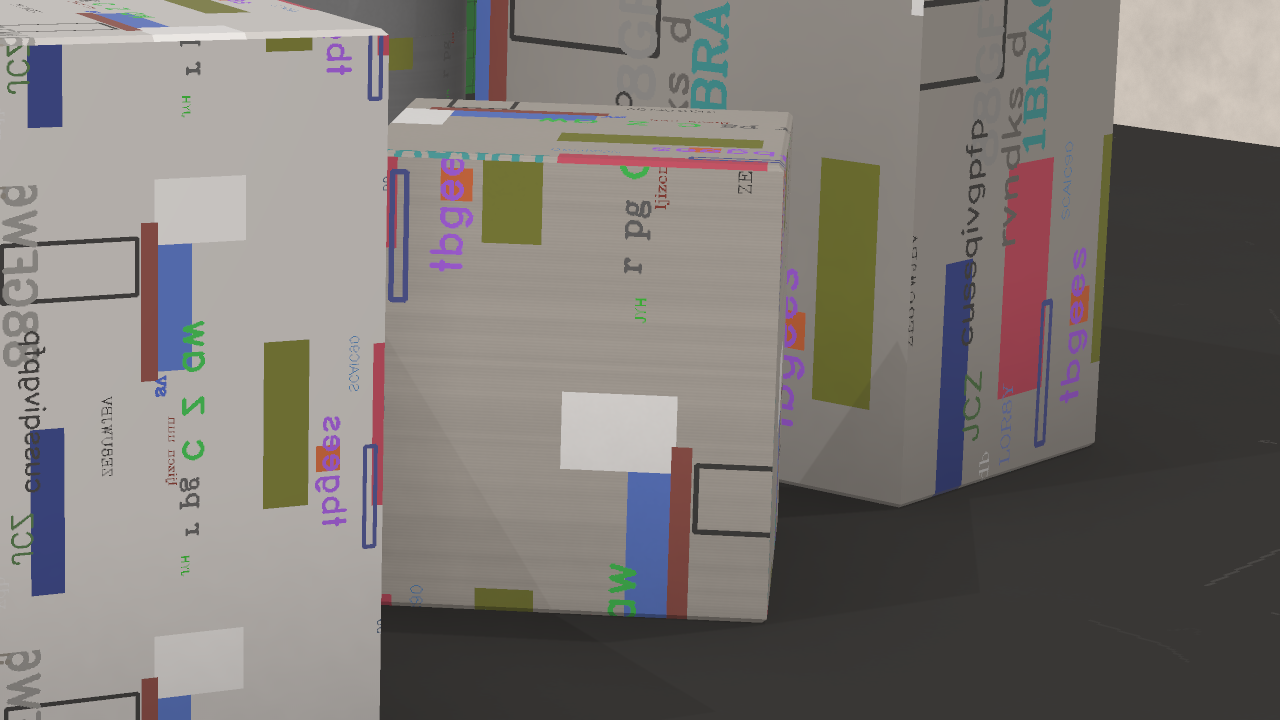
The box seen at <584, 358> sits 524 millimeters from the camera.
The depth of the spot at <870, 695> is 496 millimeters.
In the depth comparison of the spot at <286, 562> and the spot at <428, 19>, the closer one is the spot at <286, 562>.
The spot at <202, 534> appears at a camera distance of 442 millimeters.
